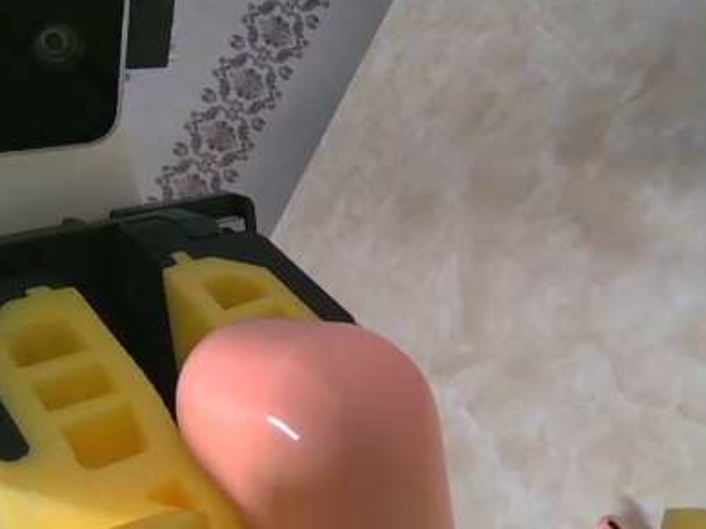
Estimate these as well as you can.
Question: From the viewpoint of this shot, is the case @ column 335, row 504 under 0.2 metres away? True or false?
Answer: True

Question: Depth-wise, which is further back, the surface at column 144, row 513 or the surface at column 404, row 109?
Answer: The surface at column 404, row 109

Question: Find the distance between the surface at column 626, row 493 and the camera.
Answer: 0.285 metres

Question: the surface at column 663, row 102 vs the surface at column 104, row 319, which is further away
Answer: The surface at column 663, row 102

